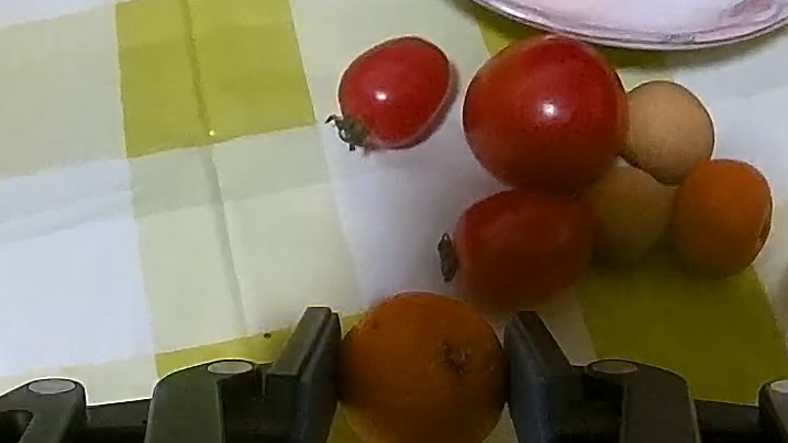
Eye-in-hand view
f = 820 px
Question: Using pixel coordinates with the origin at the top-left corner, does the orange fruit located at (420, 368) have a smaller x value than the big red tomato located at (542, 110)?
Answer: yes

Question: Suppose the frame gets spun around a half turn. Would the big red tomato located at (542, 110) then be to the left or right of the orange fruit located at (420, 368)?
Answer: left

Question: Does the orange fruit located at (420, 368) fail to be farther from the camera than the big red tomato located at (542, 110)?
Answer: yes

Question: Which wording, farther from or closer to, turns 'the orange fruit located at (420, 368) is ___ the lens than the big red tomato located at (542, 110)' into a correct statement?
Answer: closer to

